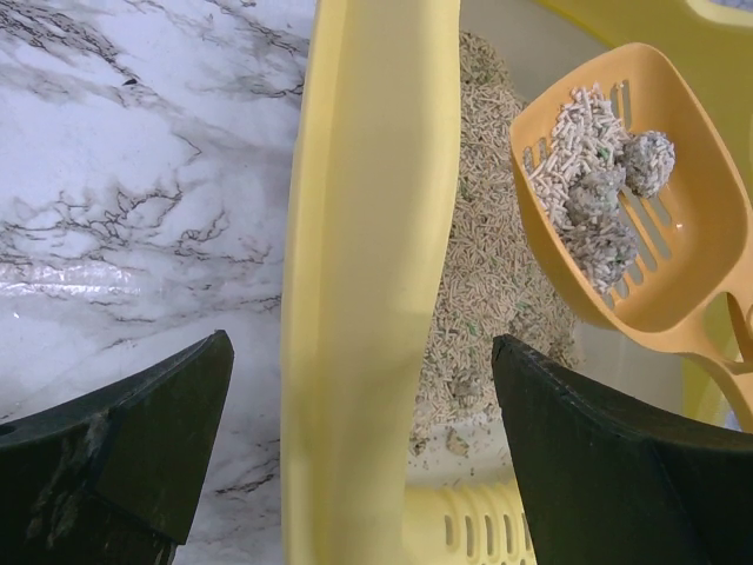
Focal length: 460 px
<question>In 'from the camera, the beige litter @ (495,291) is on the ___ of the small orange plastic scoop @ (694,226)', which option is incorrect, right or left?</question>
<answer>right</answer>
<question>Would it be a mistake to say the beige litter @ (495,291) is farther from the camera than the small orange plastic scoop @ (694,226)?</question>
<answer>no</answer>
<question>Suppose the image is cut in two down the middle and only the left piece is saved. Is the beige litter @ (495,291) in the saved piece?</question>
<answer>no</answer>
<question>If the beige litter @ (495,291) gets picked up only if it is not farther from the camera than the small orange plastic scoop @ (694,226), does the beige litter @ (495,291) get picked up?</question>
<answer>no</answer>
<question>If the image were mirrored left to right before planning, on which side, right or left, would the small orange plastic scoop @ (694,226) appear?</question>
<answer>left</answer>
